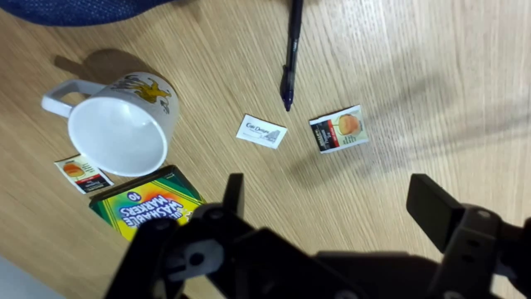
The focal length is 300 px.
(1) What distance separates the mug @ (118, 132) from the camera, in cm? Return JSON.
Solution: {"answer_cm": 35.7}
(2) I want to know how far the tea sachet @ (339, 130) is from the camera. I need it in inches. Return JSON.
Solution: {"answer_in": 15.4}
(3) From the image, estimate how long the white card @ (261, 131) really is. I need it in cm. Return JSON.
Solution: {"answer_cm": 5.8}
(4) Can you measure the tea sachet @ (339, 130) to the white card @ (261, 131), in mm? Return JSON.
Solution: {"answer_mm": 101}
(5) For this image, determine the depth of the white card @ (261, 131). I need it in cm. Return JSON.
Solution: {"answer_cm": 39.8}
